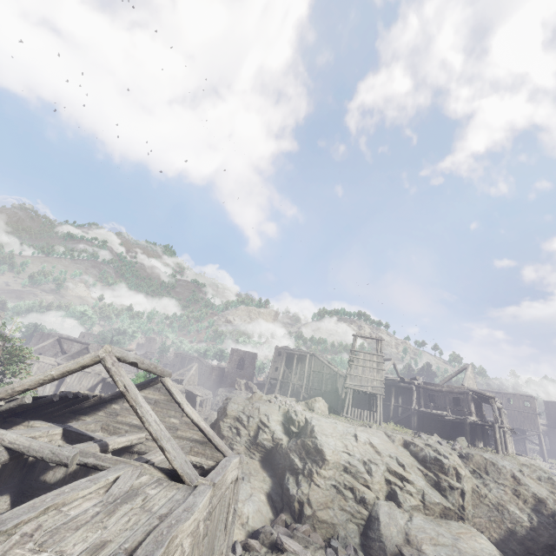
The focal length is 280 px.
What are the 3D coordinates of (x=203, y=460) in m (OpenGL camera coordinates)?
(-3.27, -8.00, -12.23)

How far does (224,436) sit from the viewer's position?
21562 mm

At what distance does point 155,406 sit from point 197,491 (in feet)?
22.3

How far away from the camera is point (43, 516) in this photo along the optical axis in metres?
5.18

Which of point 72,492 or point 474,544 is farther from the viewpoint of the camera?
point 474,544

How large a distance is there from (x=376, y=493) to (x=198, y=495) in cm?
1487

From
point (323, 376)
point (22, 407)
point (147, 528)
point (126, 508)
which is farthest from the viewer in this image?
point (323, 376)

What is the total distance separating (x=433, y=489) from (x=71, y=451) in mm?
21041

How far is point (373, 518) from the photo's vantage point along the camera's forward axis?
52.5ft

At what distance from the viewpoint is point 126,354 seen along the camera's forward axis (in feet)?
35.2

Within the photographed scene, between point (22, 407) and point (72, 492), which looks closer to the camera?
point (72, 492)

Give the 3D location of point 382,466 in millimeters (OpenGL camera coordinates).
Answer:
(6837, -12284, -18156)

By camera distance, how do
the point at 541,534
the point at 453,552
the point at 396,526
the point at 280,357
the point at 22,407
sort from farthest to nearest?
1. the point at 280,357
2. the point at 541,534
3. the point at 396,526
4. the point at 453,552
5. the point at 22,407

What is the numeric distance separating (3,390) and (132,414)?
5.32 meters

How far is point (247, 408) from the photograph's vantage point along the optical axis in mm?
23016

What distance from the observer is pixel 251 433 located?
21.4m

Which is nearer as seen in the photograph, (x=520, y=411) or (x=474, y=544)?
(x=474, y=544)

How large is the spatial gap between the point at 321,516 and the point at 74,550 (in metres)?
15.5

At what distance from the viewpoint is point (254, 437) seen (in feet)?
69.9

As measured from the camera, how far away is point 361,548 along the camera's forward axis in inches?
596

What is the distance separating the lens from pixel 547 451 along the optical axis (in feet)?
199

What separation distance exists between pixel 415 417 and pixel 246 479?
19.9m

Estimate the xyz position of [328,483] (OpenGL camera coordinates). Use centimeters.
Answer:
(312, -1262, -1708)
